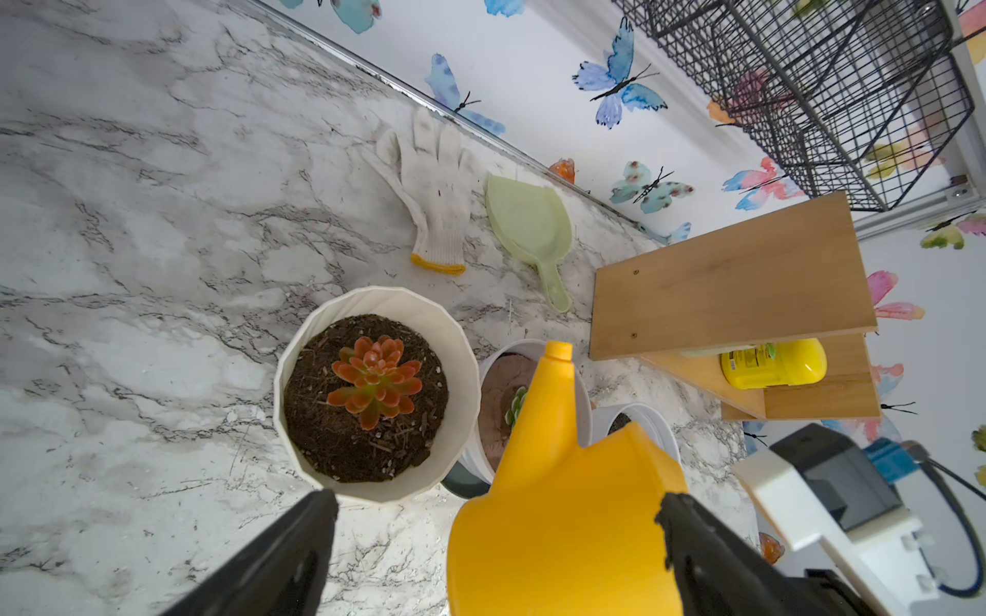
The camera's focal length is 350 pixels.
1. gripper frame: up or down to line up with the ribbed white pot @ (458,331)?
Down.
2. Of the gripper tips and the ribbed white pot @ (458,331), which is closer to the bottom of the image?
The gripper tips.
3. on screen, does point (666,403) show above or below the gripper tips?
Above.
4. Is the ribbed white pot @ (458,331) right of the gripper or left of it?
Left.
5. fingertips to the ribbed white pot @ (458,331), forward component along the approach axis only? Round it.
18 centimetres.
